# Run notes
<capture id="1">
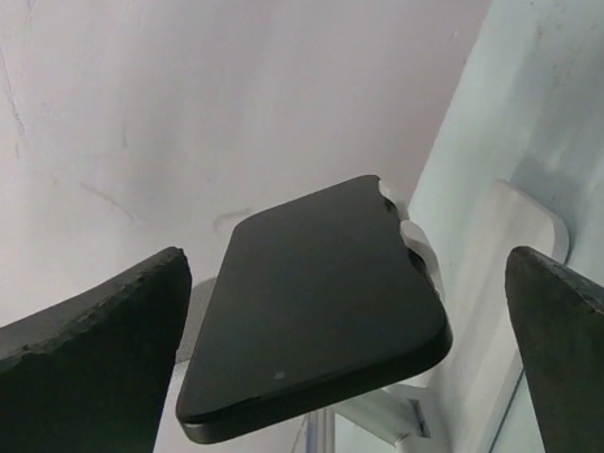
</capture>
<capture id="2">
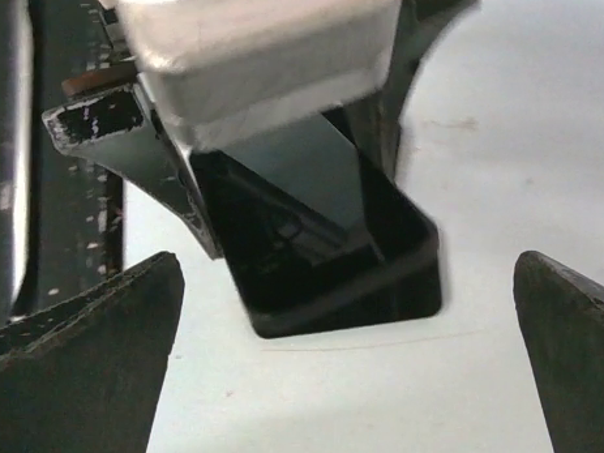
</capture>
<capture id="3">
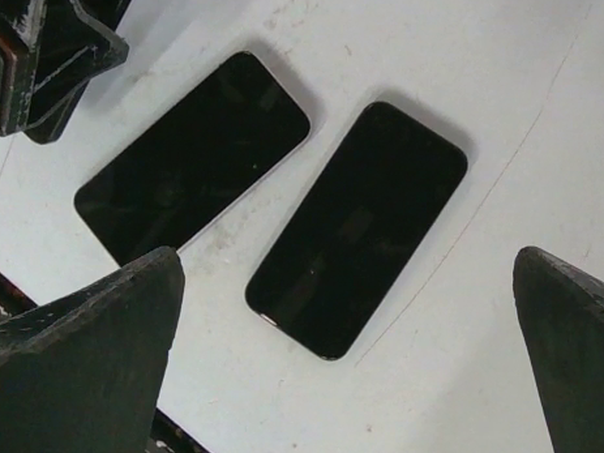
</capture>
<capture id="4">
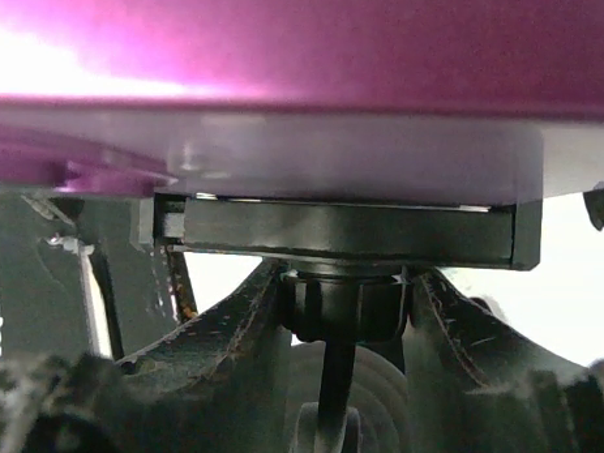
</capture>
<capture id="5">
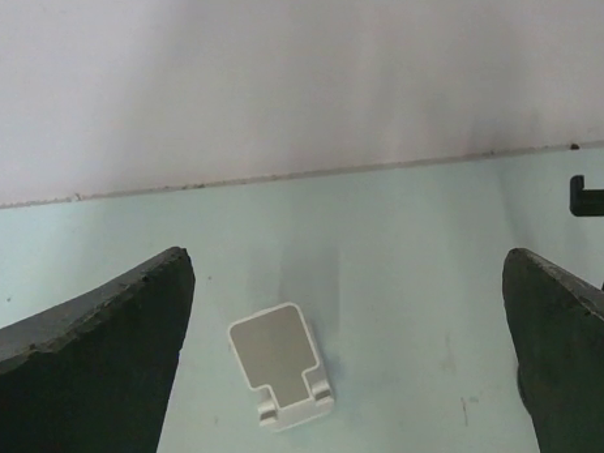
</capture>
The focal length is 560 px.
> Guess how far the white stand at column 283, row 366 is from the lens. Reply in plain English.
Roughly 0.496 metres.
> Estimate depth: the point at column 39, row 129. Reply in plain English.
Its depth is about 0.718 metres.
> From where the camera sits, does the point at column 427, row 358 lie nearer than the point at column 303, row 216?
yep
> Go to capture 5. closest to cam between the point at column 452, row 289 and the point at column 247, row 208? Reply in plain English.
The point at column 452, row 289 is closer.
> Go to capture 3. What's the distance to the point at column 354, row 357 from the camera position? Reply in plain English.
Approximately 0.338 metres.
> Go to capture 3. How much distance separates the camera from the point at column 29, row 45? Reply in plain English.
0.221 metres, roughly.
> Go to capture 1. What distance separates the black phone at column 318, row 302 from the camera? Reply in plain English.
It's 0.157 metres away.
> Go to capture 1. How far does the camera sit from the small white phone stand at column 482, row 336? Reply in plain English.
Its depth is about 0.203 metres.
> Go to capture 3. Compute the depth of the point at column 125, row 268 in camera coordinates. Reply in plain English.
0.132 metres or so.
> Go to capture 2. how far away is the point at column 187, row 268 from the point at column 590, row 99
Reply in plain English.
Straight line: 0.371 metres.
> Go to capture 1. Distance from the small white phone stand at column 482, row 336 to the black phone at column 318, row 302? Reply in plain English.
My estimate is 0.079 metres.
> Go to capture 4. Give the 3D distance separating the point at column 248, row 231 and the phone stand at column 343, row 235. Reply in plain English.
I'd say 0.020 metres.
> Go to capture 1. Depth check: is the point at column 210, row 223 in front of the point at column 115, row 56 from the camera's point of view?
nope
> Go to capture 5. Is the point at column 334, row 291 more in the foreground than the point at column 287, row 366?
nope
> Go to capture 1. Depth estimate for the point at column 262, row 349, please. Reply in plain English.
Estimated at 0.145 metres.
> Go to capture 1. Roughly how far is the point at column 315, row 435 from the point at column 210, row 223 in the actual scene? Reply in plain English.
Approximately 0.205 metres.
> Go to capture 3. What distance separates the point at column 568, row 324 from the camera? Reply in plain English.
0.110 metres from the camera.
